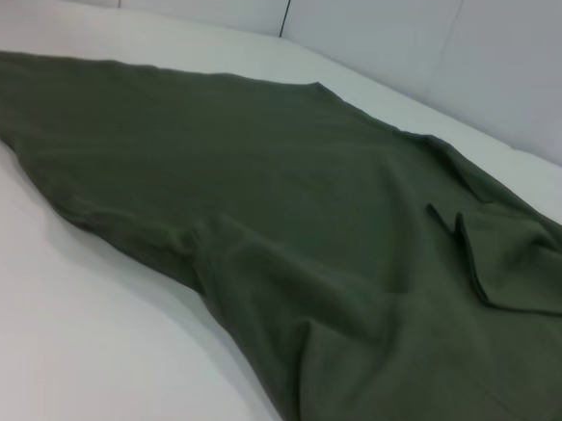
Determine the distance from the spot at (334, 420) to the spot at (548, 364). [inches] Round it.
7
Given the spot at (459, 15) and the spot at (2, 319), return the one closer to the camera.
spot at (2, 319)
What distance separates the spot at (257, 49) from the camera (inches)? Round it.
42
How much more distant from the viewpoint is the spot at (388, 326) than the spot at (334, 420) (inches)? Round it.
3
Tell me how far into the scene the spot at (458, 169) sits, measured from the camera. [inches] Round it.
26
